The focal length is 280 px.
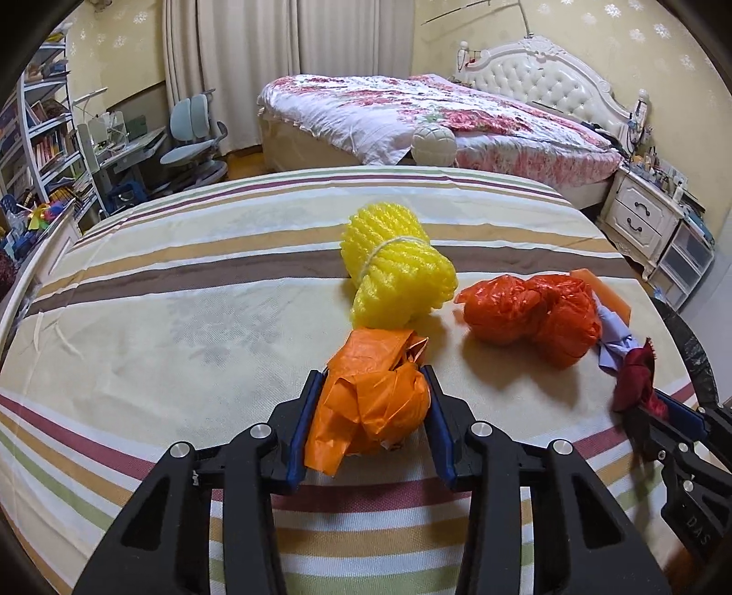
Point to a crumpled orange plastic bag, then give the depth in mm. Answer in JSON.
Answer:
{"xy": [371, 402], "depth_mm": 85}

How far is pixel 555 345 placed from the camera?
11.5 cm

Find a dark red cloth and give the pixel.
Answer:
(634, 375)

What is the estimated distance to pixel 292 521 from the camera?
84 millimetres

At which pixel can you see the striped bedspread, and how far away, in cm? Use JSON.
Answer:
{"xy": [183, 320], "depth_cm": 15.1}

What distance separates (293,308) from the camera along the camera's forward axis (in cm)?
15.8

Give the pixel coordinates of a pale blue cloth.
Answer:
[616,348]

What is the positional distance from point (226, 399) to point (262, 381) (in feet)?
0.070

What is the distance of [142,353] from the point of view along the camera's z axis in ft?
0.436

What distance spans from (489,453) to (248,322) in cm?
13.8

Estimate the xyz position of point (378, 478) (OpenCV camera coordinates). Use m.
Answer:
(0.003, 0.069, 0.099)

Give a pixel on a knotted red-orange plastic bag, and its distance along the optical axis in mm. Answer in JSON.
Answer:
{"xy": [531, 311], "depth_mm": 114}

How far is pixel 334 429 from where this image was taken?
8.2 cm

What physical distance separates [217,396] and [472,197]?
0.274 m

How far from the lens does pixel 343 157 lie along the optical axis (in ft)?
2.031

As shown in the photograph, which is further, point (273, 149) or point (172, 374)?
point (273, 149)

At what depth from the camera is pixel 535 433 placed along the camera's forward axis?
0.107 meters

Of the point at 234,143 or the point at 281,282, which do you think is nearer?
the point at 281,282

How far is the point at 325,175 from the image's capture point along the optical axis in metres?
0.288

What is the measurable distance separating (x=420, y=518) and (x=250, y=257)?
19.1 centimetres

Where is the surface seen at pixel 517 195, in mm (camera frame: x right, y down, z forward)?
(170, -129, 271)

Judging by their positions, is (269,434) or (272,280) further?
(272,280)
